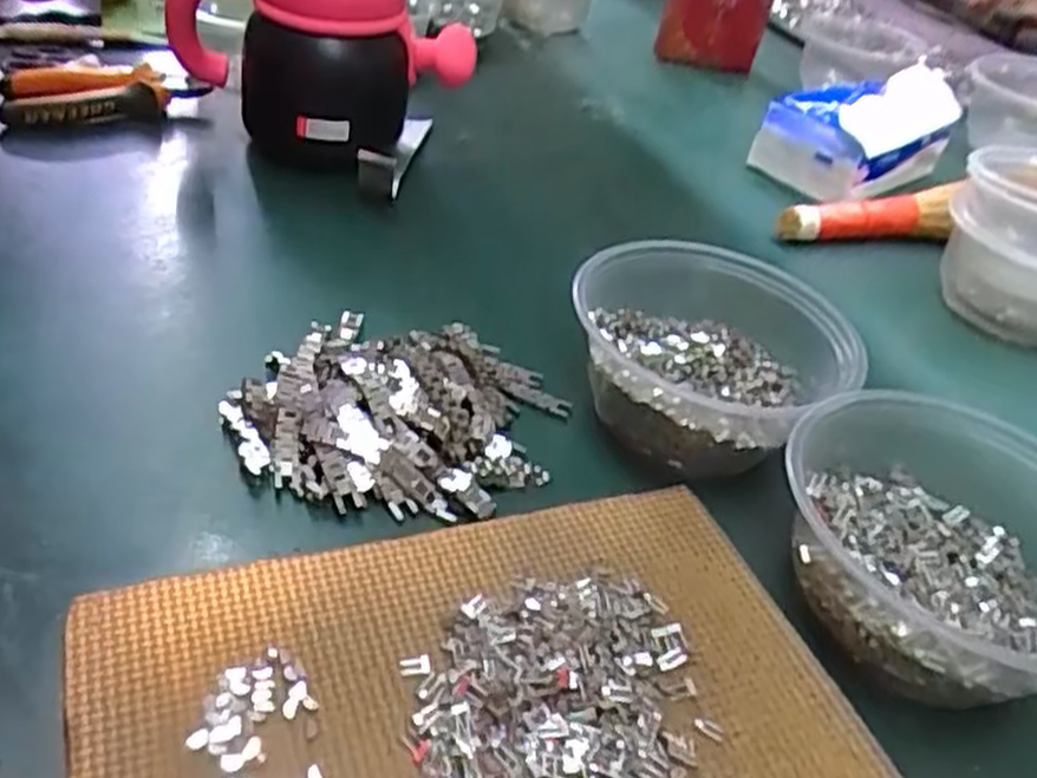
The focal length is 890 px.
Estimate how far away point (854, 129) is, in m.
0.678
